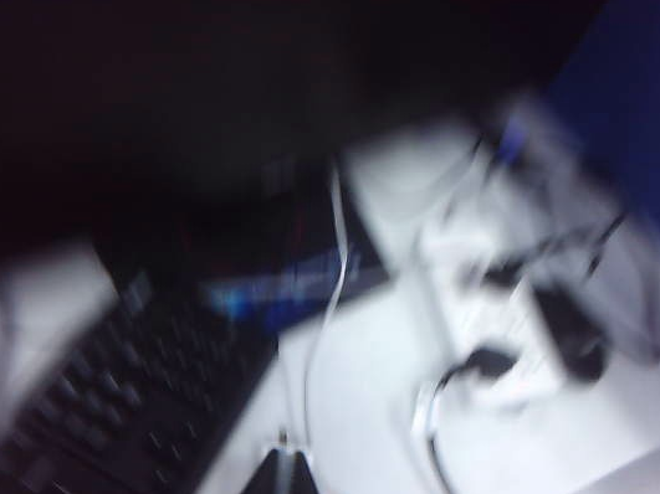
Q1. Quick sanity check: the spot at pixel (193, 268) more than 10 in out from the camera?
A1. Yes.

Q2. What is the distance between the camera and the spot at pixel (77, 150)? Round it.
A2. Somewhere near 13 in.

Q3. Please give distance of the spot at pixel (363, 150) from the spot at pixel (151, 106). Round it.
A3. Roughly 8 in in a straight line.

